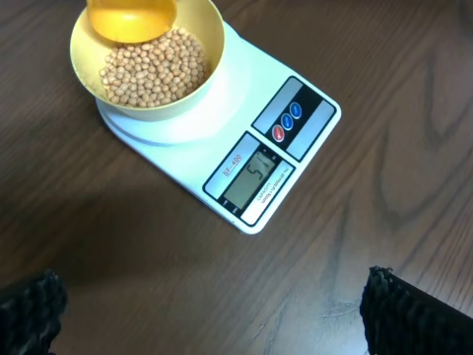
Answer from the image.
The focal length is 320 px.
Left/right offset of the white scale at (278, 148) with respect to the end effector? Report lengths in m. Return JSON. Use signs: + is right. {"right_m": 0.055}
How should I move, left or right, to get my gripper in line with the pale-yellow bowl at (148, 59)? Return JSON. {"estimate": "left"}
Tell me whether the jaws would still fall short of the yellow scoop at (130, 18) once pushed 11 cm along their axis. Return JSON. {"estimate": true}
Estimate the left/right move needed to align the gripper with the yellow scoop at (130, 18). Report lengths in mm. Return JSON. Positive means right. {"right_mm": -70}
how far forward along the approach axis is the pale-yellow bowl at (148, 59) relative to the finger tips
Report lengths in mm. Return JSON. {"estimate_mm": 225}
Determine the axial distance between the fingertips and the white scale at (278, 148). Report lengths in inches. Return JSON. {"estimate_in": 7.8}
